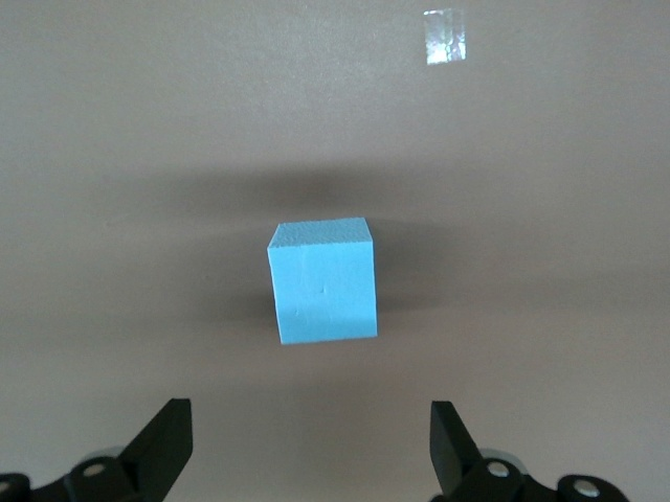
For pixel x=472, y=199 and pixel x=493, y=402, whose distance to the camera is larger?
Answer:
pixel x=493, y=402
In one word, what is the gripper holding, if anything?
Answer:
Nothing
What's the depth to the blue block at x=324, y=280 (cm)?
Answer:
around 23.8 cm
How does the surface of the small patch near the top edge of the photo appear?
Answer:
The patch appears shiny and crinkled, with bright reflections.
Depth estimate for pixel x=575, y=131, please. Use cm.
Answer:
around 27.2 cm
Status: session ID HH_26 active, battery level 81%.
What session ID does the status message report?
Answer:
The status message reports session ID HH_26.
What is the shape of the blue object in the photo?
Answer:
The blue object is shaped like a cube.
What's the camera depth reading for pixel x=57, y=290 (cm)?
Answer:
around 29.5 cm
